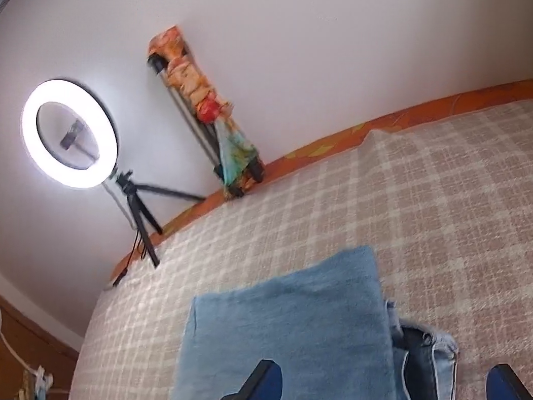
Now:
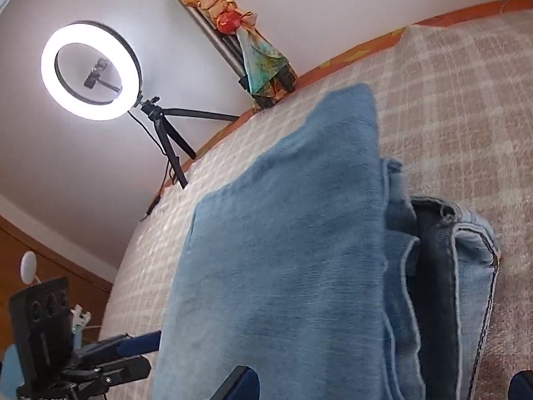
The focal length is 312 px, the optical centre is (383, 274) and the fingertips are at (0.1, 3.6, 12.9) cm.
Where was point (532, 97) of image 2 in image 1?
[478, 214]
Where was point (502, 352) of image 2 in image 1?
out of view
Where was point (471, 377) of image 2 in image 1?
out of view
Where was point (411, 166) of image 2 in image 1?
[385, 279]
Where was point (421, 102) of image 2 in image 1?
[387, 216]
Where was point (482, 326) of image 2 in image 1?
out of view
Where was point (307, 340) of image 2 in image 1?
out of view
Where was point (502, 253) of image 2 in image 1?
[459, 349]
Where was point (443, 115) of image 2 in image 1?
[407, 231]
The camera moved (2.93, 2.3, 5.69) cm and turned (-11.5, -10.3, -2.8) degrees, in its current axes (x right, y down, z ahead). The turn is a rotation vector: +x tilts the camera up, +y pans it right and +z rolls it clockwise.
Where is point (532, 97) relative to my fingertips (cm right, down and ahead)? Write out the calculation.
Same point in image 1: (478, 214)
Lens distortion: too large to triangulate
Depth by eye ≈ 16.5 cm
Right of the camera ≈ 9.9 cm
Down from the camera ≈ -11.7 cm
From the fingertips = (right, down, depth) - fingertips = (9.9, -11.7, 16.5) - (0.1, 3.6, 12.9) = (9.8, -15.3, 3.6) cm
Would closing now pinch that exact spot? no
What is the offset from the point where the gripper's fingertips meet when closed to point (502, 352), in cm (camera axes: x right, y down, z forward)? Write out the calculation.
Same point in image 1: out of view, so can't triangulate
Depth by eye ≈ 11.6 cm
Right of the camera ≈ 4.8 cm
Down from the camera ≈ 3.1 cm
From the fingertips = (right, down, depth) - fingertips = (4.8, 3.1, 11.6) - (0.1, 3.6, 12.9) = (4.7, -0.5, -1.3) cm
Would closing now pinch that exact spot? maybe
